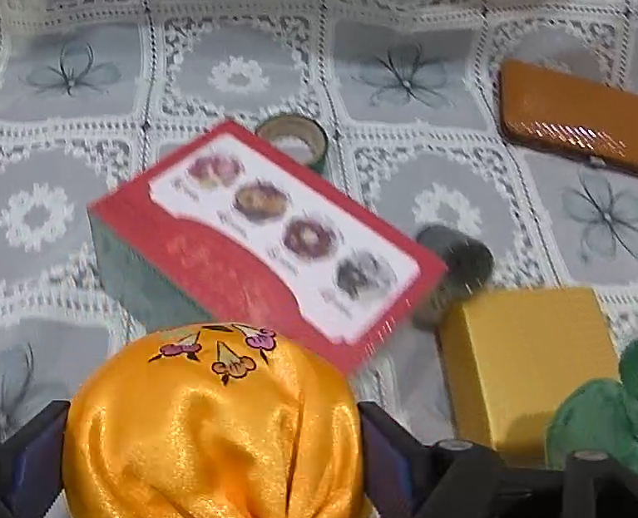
estimated depth of the gold box near x=529, y=368: 28.9cm.
the orange satin pouch near x=213, y=443 distance from the gold box near x=529, y=368: 20.9cm.
the point at x=630, y=220 distance to camera: 40.7cm.
